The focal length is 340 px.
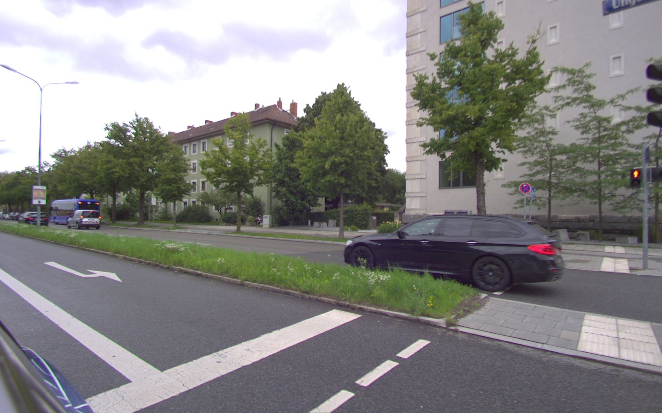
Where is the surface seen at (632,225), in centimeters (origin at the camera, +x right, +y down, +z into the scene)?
(1745, 115, 1957)

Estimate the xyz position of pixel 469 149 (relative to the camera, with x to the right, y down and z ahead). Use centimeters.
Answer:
(583, -222, 1394)

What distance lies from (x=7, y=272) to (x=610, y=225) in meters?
27.4

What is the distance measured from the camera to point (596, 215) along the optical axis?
20759mm

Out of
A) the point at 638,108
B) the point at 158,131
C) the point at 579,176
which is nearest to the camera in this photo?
the point at 638,108

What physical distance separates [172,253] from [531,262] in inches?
348

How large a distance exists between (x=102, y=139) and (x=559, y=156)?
41.8 metres

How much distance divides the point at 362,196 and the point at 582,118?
1781 cm

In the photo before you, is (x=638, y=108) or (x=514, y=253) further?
(x=638, y=108)

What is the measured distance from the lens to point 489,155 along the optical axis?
14782 mm

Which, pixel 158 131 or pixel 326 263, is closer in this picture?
pixel 326 263

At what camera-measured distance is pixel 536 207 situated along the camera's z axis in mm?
22739

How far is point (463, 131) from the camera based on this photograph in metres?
16.0

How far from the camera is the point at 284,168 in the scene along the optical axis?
99.2 feet

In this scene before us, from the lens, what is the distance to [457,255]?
6.91 metres

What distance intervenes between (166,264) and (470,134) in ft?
40.0

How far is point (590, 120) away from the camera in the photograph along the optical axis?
17.3m

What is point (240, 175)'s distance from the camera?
2658 cm

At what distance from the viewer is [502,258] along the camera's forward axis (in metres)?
6.48

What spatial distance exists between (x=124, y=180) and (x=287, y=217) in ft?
62.4

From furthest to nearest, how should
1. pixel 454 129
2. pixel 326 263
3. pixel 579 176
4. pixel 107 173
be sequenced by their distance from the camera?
pixel 107 173
pixel 579 176
pixel 454 129
pixel 326 263

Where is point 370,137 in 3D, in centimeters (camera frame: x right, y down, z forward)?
(248, -368, 1922)

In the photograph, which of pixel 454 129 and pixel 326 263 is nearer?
pixel 326 263
